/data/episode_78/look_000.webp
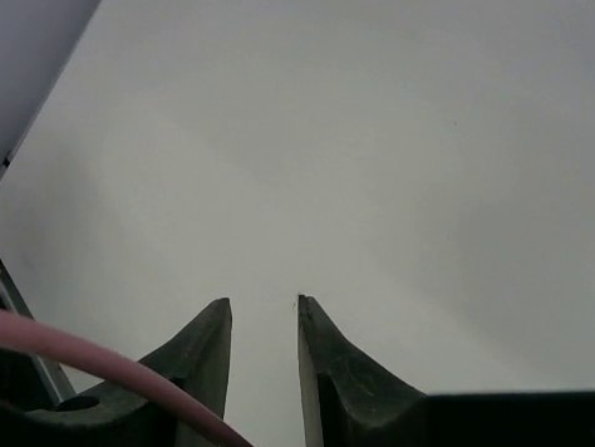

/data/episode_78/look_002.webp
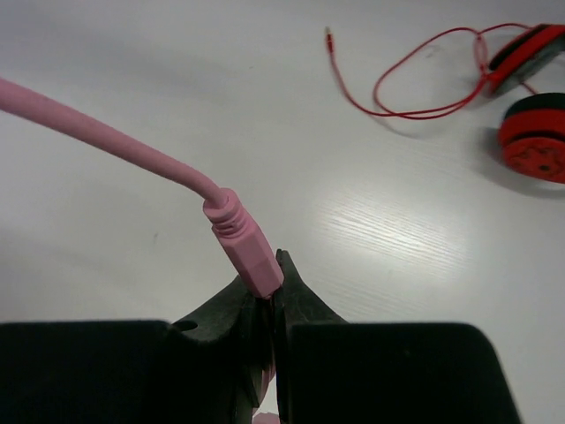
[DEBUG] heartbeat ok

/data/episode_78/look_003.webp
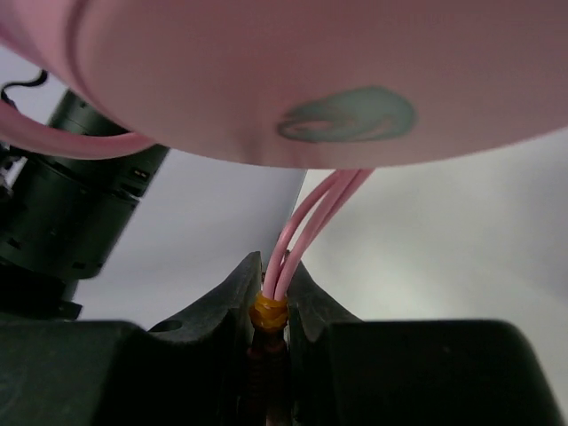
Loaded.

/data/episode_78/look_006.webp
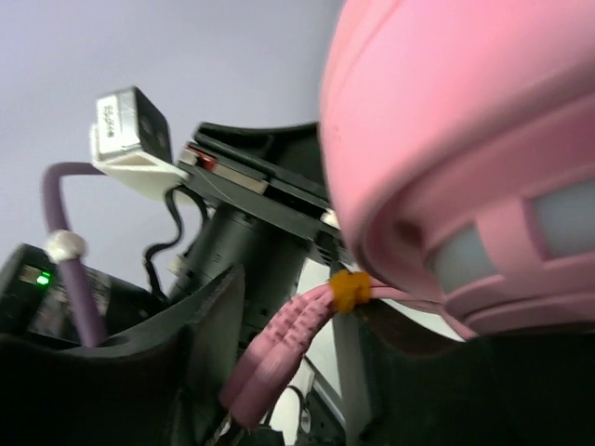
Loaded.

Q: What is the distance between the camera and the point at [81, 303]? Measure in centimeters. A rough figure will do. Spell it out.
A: twelve centimetres
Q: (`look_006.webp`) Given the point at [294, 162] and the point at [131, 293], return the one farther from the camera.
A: the point at [294, 162]
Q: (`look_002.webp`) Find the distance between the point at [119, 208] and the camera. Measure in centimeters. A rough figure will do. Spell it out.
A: thirty-eight centimetres
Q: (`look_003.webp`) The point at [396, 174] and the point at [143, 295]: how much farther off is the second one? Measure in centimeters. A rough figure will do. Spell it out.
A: twenty-five centimetres
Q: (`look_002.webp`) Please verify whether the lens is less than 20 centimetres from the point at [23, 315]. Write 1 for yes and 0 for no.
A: 0
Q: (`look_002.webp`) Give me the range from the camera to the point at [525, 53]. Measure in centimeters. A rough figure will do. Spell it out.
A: thirty-three centimetres
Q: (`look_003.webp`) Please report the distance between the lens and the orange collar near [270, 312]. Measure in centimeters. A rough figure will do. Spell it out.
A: ten centimetres
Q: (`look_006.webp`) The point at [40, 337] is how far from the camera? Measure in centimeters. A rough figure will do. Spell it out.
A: twelve centimetres
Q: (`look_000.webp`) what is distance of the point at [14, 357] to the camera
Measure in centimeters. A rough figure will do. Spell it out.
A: forty-four centimetres
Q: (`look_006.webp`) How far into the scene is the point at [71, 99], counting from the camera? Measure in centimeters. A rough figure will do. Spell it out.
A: forty-seven centimetres
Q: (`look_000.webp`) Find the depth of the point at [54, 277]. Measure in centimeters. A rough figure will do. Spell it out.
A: forty-six centimetres
